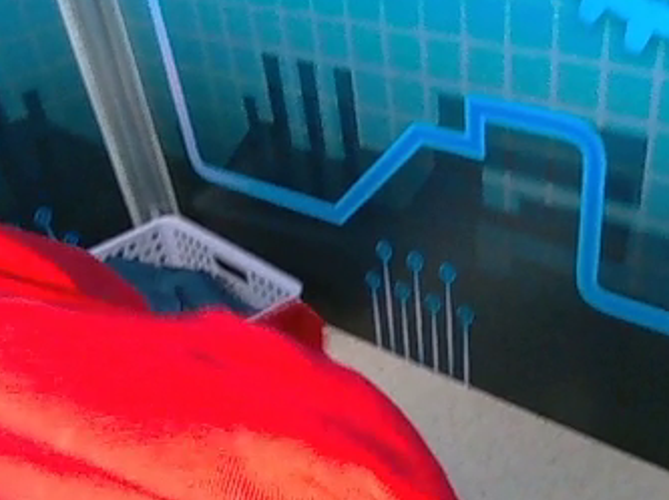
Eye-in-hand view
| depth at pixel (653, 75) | 19.3 inches |
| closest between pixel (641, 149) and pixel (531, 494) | pixel (641, 149) |
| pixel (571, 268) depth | 23.8 inches |
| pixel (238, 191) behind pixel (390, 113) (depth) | 8.2 inches |
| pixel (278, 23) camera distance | 27.9 inches |
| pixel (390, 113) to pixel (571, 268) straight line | 7.7 inches |
